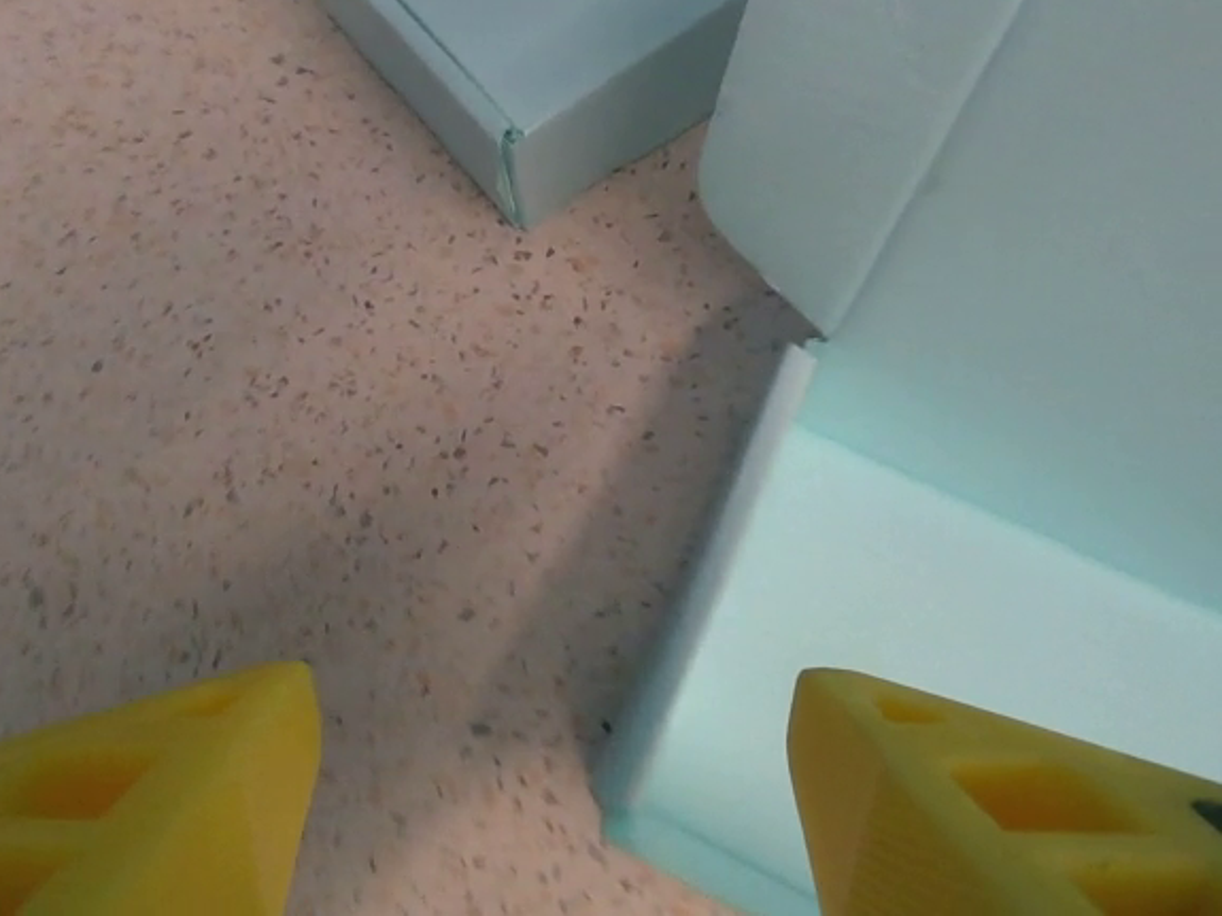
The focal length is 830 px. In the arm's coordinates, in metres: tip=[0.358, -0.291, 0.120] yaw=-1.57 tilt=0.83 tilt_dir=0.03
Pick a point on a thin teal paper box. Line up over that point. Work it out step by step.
Thin teal paper box: pixel (553, 32)
Where the gripper would land: (571, 713)
Gap right in the image: about -0.003 m
Gap up in the image: about 0.158 m
Image right, in the arm's axes = (cos(yaw), sin(yaw)) = (cos(-1.57), sin(-1.57)) = (0.001, -1.000)
Image up, in the arm's axes = (-sin(yaw), cos(yaw)) = (1.000, 0.001)
Move = gap right * image right + gap up * image up = -0.003 * (0.001, -1.000) + 0.158 * (1.000, 0.001) = (0.158, 0.003) m
Goal = tip + move = (0.358, -0.291) + (0.158, 0.003) = (0.516, -0.288) m
Length of the move = sqrt(0.158^2 + 0.003^2) = 0.158 m
Lined up already (within 0.02 m)? 0.158 >= 0.02, so no
